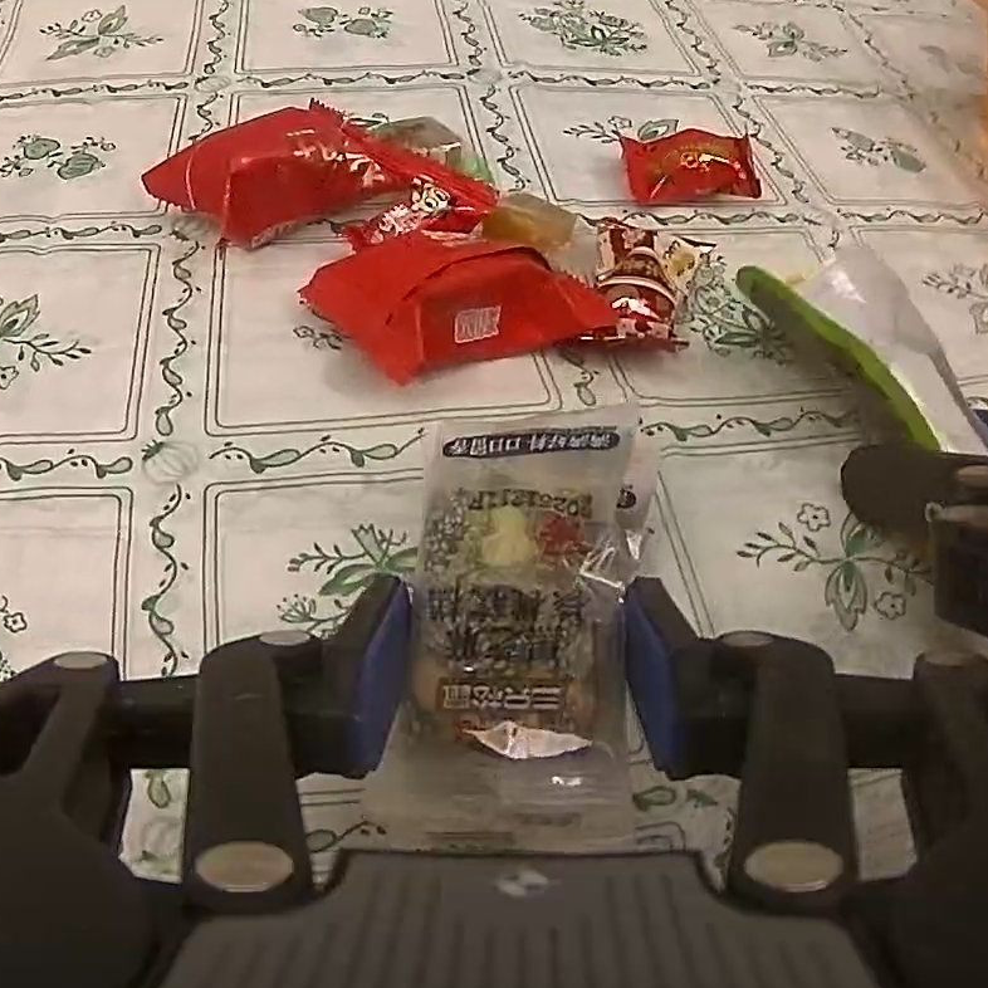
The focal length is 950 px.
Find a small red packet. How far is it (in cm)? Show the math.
Pixel: (680, 167)
Endpoints: (627, 169), (752, 161)
Size in the image = sqrt((752 - 627)**2 + (169 - 161)**2) = 125 px
Physical size ~ 4.1 cm
Distance from the camera = focal length * physical size / size in the image = 950 * 4.1 / 125 = 31.2 cm
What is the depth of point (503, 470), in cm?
15.3
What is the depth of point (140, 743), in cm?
8.9
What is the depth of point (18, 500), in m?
0.190
